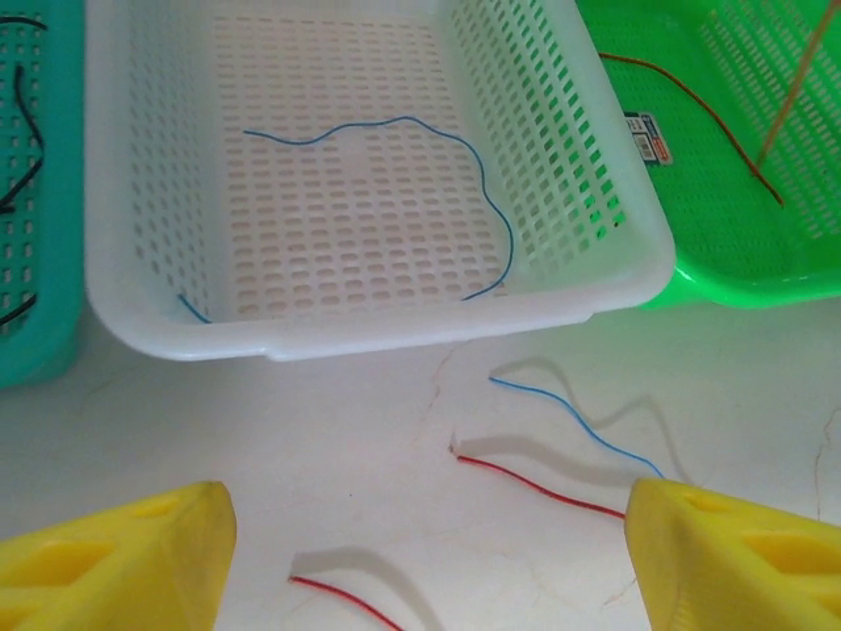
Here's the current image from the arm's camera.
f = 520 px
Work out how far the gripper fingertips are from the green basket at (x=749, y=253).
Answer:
roughly 42.0 centimetres
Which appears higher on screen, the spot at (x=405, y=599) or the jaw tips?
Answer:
the jaw tips
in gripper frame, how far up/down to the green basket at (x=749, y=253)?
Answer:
down 6.1 centimetres
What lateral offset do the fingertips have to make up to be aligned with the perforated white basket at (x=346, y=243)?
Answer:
left 5.1 centimetres
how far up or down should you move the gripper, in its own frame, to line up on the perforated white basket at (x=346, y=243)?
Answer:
down 3.1 centimetres
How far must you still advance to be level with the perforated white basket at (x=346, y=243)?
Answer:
roughly 24.9 centimetres
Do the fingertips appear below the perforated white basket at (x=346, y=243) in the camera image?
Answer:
yes
